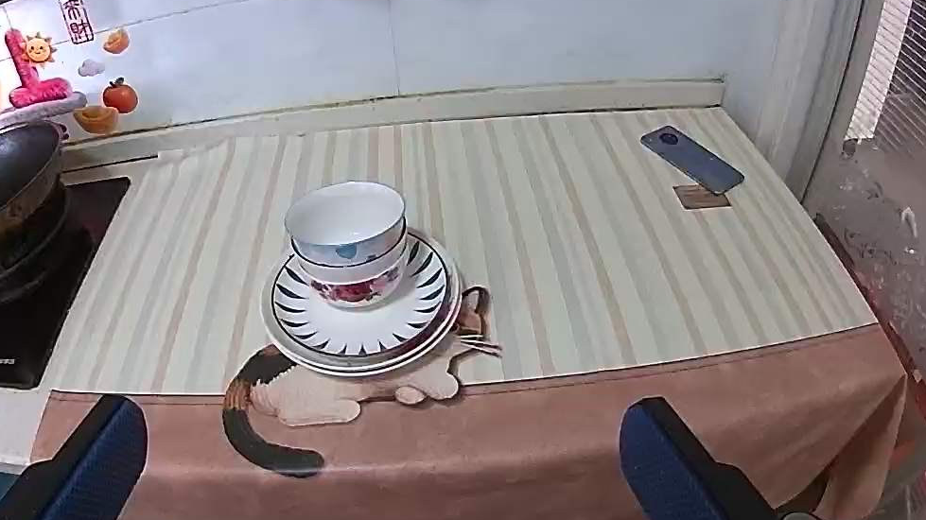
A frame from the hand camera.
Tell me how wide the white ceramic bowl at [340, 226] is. 10.9 centimeters or so.
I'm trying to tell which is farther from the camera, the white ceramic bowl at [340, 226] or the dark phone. The more distant is the dark phone.
